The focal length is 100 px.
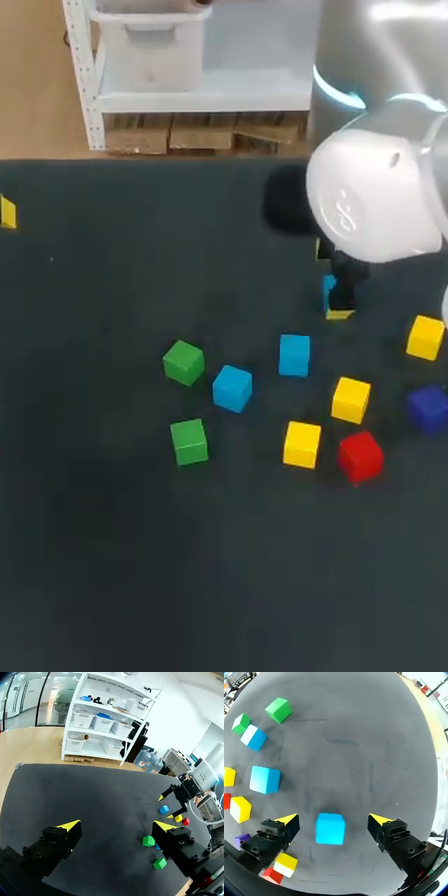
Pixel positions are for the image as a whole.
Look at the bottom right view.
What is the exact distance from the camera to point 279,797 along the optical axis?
12.0 centimetres

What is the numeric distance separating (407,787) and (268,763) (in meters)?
0.222

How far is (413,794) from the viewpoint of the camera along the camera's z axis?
13.4cm

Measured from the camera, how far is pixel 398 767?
132 millimetres

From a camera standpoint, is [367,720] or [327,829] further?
[367,720]

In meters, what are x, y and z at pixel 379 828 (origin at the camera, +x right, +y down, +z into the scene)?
(0.037, 0.039, 0.073)

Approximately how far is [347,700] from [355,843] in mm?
238

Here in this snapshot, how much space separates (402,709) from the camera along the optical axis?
0.135 m

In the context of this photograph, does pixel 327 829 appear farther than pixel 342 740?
No

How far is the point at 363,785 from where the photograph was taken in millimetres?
128

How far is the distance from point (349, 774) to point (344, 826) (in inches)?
2.54

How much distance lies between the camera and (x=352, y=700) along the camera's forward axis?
0.128m

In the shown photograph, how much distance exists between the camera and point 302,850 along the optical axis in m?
0.121

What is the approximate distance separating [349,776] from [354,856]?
128mm

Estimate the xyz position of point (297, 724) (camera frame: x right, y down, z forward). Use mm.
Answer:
(-58, -91, 122)

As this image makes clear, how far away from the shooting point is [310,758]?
0.123 meters
